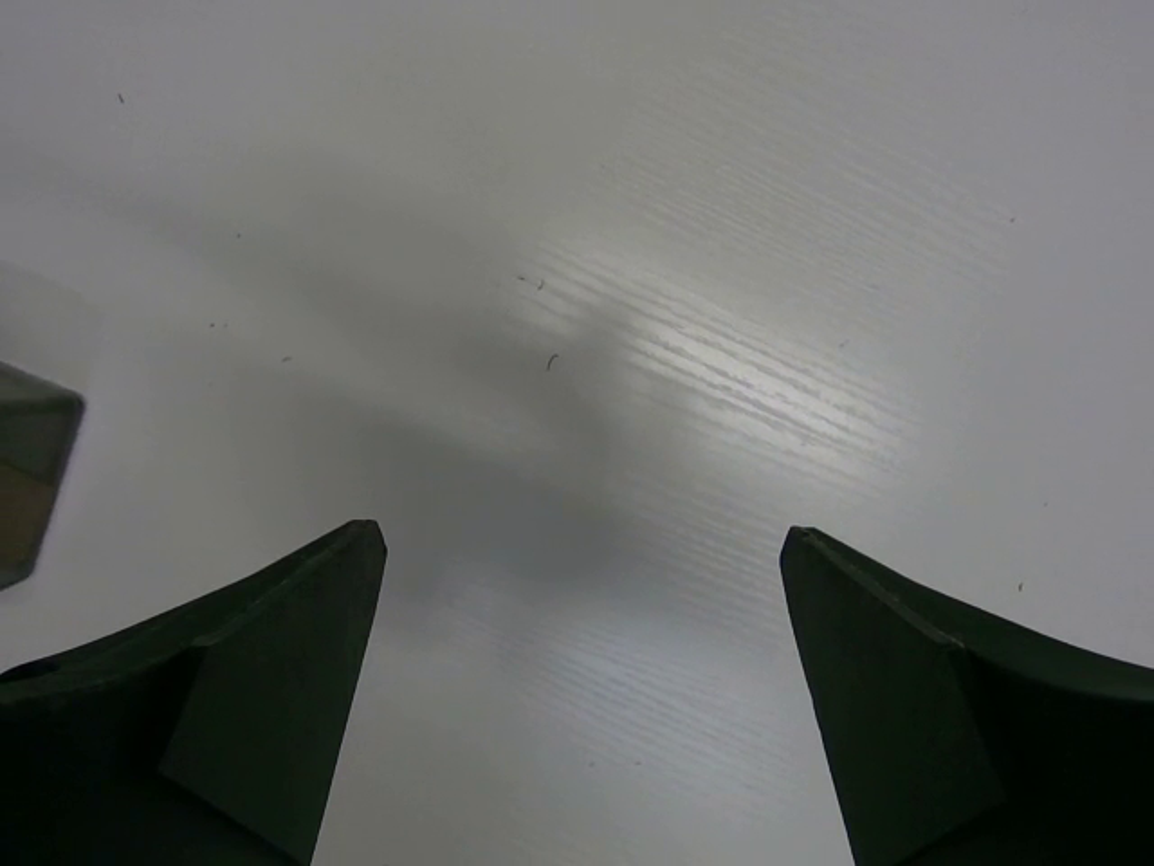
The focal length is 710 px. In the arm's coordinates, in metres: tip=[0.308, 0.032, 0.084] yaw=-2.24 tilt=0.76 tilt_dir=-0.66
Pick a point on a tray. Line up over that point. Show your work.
Tray: pixel (24, 473)
Going straight down, the gripper lands at: (583, 477)
Offset right in the image ≈ -0.185 m
Offset up in the image ≈ 0.004 m
Image right, in the arm's axes = (cos(yaw), sin(yaw)) = (cos(-2.24), sin(-2.24)) = (-0.620, -0.784)
Image up, in the arm's axes = (-sin(yaw), cos(yaw)) = (0.784, -0.620)
Move = offset right × image right + offset up × image up = -0.185 × (-0.620, -0.784) + 0.004 × (0.784, -0.620) = (0.118, 0.143) m
Target = tip + move = (0.308, 0.032) + (0.118, 0.143) = (0.426, 0.175) m
Length of the move = √(0.118² + 0.143²) = 0.185 m
Lined up before moving (within 0.02 m)? 0.185 ≥ 0.02, so no
